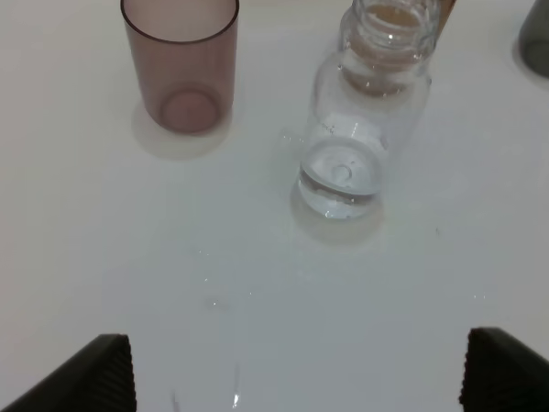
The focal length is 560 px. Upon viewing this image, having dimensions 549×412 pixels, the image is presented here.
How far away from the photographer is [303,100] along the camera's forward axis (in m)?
0.379

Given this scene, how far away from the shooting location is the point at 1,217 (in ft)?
1.033

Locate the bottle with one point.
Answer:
(350,147)

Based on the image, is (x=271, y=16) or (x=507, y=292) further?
(x=271, y=16)

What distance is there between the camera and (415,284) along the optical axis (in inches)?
12.09

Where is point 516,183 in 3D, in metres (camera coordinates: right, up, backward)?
(0.151, 0.014, -0.351)

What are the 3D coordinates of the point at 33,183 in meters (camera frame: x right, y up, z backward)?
(-0.140, 0.013, -0.328)

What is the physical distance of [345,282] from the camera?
1.004 feet

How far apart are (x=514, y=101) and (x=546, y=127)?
0.095 ft

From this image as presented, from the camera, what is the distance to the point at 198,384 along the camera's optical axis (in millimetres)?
271

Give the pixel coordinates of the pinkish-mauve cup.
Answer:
[180,60]

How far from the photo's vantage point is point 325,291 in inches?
11.90

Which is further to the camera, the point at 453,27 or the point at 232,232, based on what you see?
the point at 453,27

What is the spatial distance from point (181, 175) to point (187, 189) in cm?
1.1

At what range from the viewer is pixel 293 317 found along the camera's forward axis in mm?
293

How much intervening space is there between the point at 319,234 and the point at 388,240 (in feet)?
0.130

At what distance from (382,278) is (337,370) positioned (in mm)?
58

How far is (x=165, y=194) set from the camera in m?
0.330
